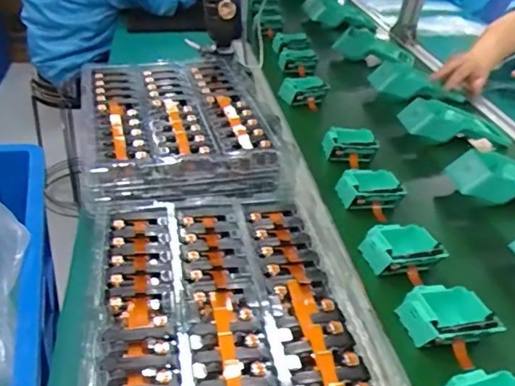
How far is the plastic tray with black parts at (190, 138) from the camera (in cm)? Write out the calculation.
Endpoints: (76, 131), (277, 133)
Real size ≈ 29.6 cm
Apparent size = √((277 - 76)² + (133 - 131)²) = 201 px
Focal length ≈ 510 px
Distance = focal length · real size / apparent size = 510 · 29.6 / 201 = 75.1 cm
